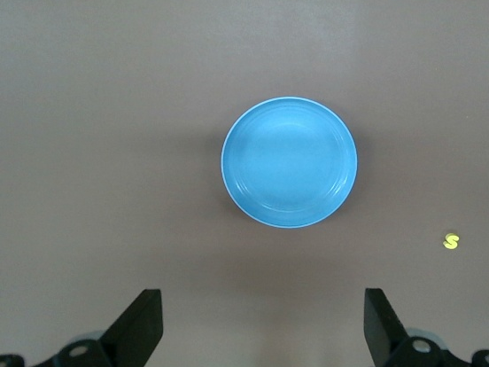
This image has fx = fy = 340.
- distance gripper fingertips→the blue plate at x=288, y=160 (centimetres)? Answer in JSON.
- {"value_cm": 36.0}
